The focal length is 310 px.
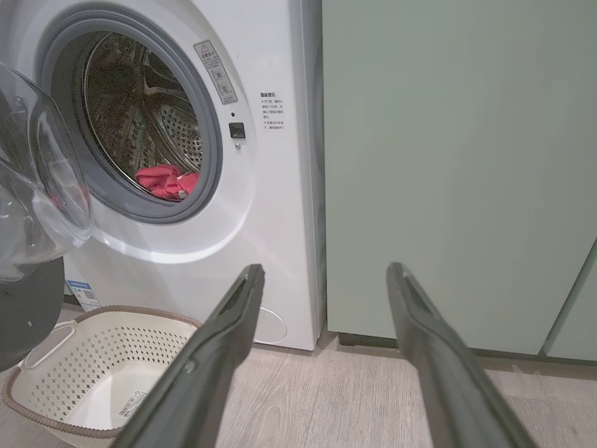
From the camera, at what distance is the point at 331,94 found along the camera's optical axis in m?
0.440

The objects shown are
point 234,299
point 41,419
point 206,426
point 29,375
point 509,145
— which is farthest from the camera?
point 29,375

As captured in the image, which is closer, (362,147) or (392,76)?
(392,76)

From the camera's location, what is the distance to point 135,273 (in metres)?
0.706

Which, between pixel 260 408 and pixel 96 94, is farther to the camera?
pixel 96 94

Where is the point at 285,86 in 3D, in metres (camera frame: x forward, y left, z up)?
(0.438, 0.017, 0.189)

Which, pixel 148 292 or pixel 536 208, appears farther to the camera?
pixel 148 292

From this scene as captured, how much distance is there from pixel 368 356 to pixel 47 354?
2.194 feet

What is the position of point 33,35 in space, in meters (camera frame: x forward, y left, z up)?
(0.527, 0.430, 0.305)

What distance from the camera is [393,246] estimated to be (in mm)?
522

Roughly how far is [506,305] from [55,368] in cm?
88.5

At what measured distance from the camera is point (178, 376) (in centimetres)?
6.6

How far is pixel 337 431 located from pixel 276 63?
2.071 feet

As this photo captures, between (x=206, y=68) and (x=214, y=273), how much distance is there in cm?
37.1

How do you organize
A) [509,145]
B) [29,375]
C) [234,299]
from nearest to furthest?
[234,299] → [509,145] → [29,375]

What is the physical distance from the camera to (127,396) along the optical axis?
64.9 cm

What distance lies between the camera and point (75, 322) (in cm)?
64.5

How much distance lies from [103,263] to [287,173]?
0.512m

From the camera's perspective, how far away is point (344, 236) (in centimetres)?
53.7

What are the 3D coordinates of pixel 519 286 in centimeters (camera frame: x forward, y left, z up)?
(49.8, -39.3, -11.0)

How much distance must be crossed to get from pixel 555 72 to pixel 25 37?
31.32 inches

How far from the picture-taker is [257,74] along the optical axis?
44.0 centimetres

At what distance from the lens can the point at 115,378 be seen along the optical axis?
0.692 metres
